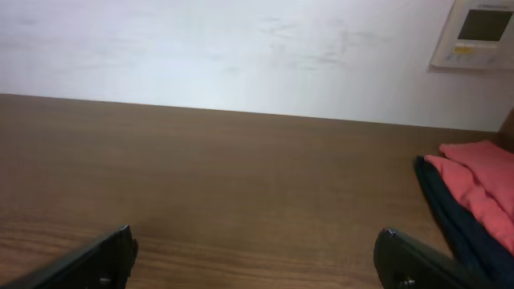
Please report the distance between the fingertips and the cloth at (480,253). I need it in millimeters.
319 millimeters
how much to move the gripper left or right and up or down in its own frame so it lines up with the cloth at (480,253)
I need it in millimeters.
right 244 millimeters, down 153 millimeters
